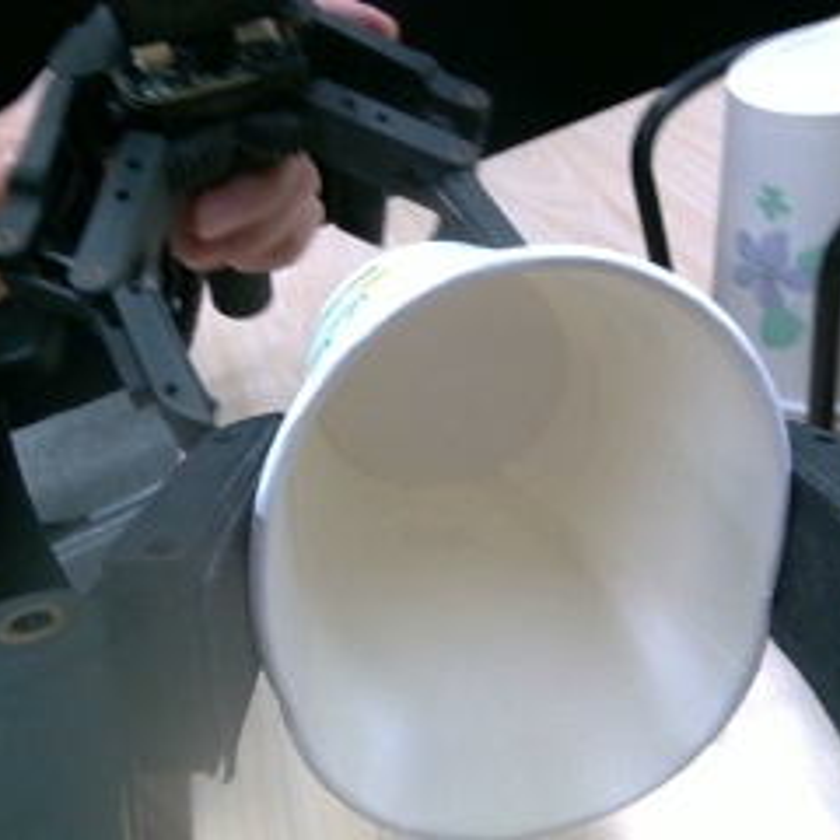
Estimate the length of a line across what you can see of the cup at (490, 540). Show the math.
True size ≈ 6.0 cm
Opposite edges: (253, 534), (778, 548)
Size in the image = √((778 − 253)² + (548 − 534)²) = 525 px
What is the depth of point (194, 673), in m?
0.07
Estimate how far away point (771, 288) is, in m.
0.19
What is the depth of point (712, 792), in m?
0.19
